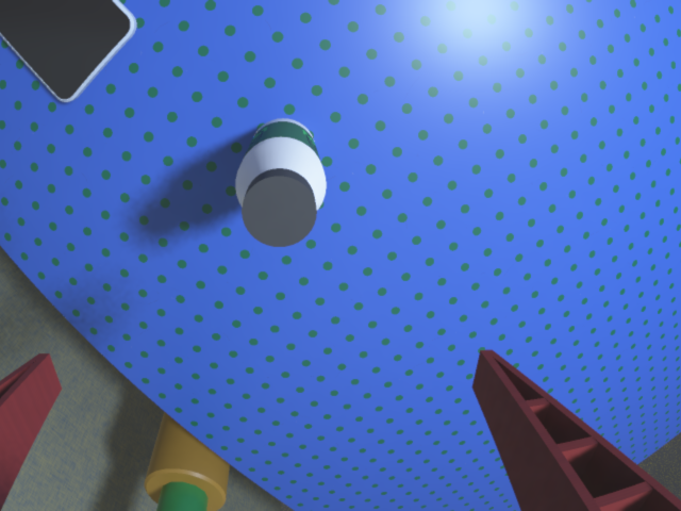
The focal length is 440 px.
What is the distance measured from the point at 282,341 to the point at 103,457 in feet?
1.46

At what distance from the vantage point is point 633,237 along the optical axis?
349mm

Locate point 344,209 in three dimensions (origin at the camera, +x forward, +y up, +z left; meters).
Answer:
(0.309, 0.032, -0.003)

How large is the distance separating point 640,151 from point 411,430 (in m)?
0.34

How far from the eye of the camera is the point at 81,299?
315 millimetres

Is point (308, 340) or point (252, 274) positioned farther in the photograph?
point (308, 340)

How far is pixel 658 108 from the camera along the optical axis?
299 millimetres

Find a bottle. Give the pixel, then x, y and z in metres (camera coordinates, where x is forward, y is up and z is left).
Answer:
(281, 188), at (0.169, 0.026, 0.023)

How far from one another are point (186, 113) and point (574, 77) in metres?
0.28

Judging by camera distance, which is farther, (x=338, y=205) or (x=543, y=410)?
(x=338, y=205)

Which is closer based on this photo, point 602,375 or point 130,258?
point 130,258

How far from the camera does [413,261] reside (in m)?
0.33

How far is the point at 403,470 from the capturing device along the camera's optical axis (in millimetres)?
441

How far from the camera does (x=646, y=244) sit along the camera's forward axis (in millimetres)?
354

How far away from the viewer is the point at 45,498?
42.1 centimetres

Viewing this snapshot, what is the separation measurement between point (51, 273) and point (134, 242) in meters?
0.08

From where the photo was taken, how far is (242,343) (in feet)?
1.14

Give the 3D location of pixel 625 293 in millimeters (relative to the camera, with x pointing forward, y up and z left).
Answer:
(375, -37, -282)
